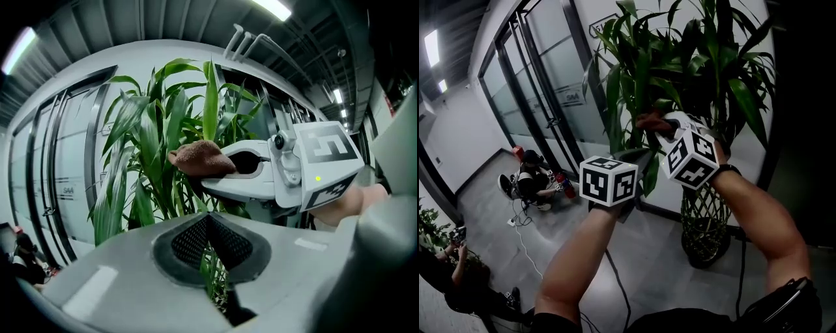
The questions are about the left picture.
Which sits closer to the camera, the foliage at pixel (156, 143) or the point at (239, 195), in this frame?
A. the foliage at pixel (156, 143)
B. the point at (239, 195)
B
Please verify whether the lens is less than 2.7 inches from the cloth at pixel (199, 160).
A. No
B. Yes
A
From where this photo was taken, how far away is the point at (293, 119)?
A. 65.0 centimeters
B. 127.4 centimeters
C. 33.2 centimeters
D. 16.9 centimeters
B
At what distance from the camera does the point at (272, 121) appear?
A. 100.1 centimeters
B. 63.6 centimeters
A
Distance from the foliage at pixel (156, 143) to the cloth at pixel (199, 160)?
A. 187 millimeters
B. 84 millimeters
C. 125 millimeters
B
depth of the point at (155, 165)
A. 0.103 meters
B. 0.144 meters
B
